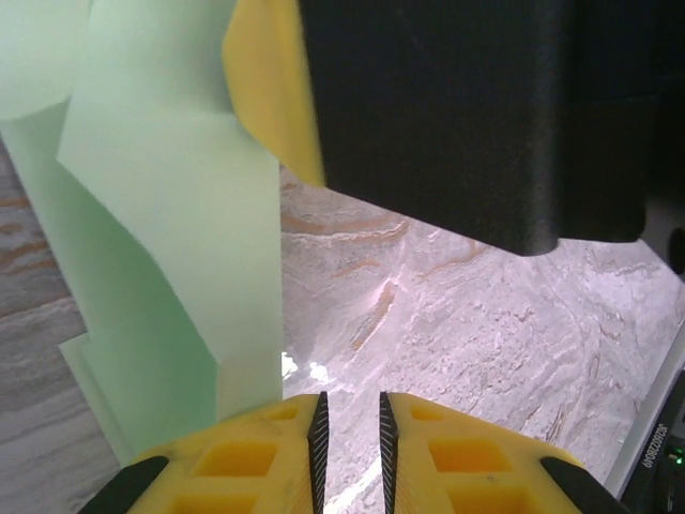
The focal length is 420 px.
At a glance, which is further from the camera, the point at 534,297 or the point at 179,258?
the point at 534,297

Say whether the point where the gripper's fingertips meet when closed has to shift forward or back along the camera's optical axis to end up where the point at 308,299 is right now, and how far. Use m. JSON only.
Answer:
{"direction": "forward", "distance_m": 0.018}

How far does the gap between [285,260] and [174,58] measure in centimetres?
5.1

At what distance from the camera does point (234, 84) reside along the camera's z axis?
0.084 meters

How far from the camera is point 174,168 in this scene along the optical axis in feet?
0.288

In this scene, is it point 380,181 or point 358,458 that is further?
point 358,458

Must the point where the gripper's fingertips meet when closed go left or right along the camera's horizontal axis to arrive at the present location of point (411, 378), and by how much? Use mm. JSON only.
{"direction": "right", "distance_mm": 20}

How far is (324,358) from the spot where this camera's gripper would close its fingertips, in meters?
0.025

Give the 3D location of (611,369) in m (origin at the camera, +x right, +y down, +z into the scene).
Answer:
(0.162, 0.069, 0.255)

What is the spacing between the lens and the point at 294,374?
0.359 ft

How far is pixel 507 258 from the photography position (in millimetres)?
173

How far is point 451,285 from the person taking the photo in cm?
15.0

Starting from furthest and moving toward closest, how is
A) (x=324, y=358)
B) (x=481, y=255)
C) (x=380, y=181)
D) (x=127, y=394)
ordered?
1. (x=481, y=255)
2. (x=324, y=358)
3. (x=127, y=394)
4. (x=380, y=181)

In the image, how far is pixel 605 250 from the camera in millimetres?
239

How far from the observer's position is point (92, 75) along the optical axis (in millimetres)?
78

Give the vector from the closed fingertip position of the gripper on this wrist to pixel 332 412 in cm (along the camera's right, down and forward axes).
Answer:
(-0.6, 0.9, 2.5)

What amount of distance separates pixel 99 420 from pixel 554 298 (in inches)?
7.54

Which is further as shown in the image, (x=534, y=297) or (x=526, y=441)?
(x=534, y=297)

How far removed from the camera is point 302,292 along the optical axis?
0.360 ft

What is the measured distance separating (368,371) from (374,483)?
36 millimetres

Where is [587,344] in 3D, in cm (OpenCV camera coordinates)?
(13.2, 4.8, 22.9)

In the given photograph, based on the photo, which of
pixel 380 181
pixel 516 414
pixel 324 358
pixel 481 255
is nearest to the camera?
pixel 380 181

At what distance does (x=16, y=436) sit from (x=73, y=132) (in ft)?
0.181

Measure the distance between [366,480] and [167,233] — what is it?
94 millimetres

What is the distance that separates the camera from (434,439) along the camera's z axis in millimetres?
69

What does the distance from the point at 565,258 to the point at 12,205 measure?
21.5 cm

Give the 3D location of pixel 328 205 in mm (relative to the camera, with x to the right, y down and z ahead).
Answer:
(-5, -14, 114)
